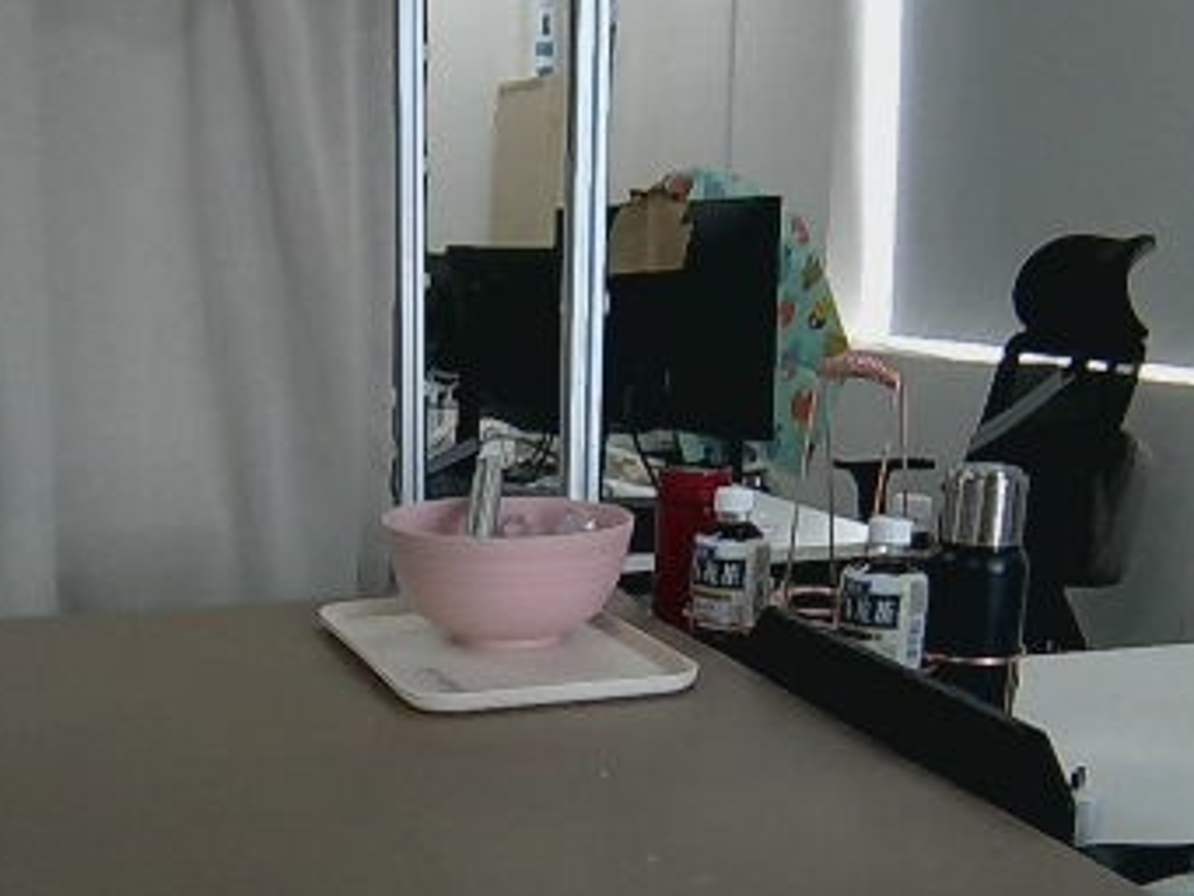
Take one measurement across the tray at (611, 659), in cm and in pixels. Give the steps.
True size ≈ 24.7 cm
Edges: (356, 651), (694, 675)
Size in pixels = √((694 − 356)² + (675 − 651)²) = 339 px
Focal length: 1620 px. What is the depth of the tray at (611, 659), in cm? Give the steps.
Depth = focal length × true size / size in pixels = 1620 × 24.7 / 339 = 118.0 cm
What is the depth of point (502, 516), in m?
1.352
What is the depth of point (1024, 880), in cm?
80.3
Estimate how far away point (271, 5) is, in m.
1.888
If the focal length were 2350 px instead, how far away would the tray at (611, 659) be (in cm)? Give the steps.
Depth = focal length × true size / size in pixels = 2350 × 24.7 / 339 = 171.2 cm
